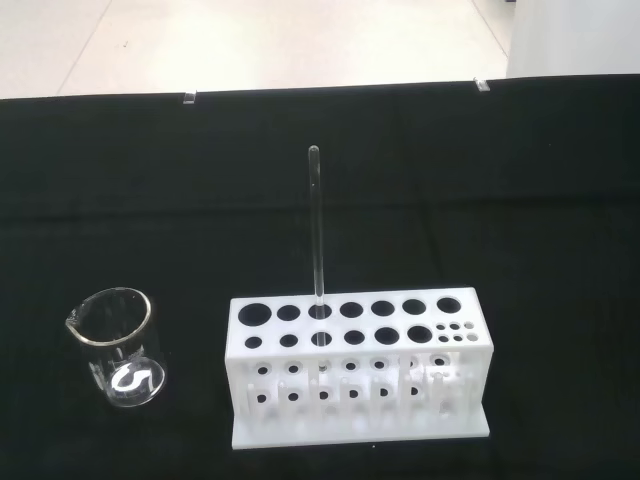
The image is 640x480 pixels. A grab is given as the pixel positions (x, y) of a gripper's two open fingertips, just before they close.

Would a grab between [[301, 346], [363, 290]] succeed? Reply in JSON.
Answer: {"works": false, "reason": "off_balance"}

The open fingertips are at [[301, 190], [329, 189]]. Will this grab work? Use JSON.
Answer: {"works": true}

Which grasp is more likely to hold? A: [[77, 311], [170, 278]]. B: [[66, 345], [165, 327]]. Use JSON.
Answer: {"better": "B", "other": "slips"}

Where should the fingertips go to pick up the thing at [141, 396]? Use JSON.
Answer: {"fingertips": [[65, 353], [165, 316]]}

